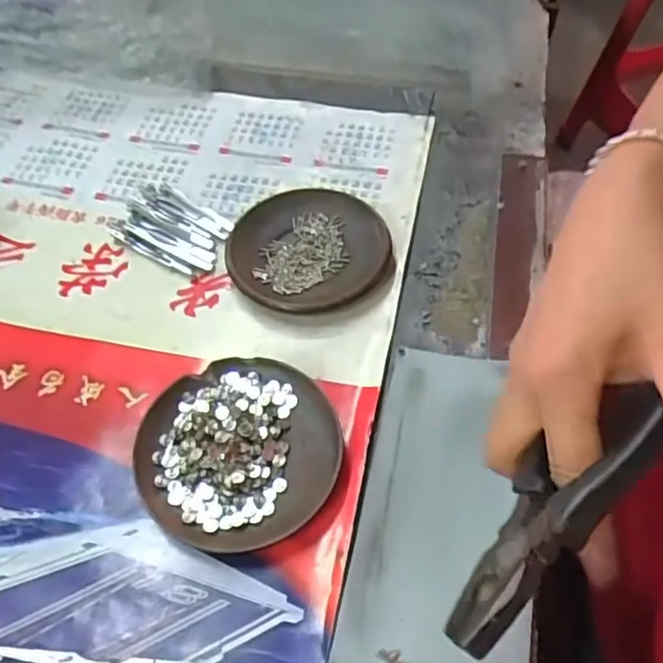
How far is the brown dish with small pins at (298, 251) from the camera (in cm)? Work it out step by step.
Endpoints: (225, 251), (392, 251)
Real size ≈ 11.9 cm
Apparent size = 392 - 225 = 167 px
Focal length ≈ 630 px
Depth = focal length × real size / apparent size = 630 × 11.9 / 167 = 44.9 cm
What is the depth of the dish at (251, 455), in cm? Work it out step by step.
Endpoints: (133, 453), (344, 453)
Real size ≈ 12.3 cm
Apparent size = 344 - 133 = 211 px
Depth = focal length × real size / apparent size = 630 × 12.3 / 211 = 36.7 cm
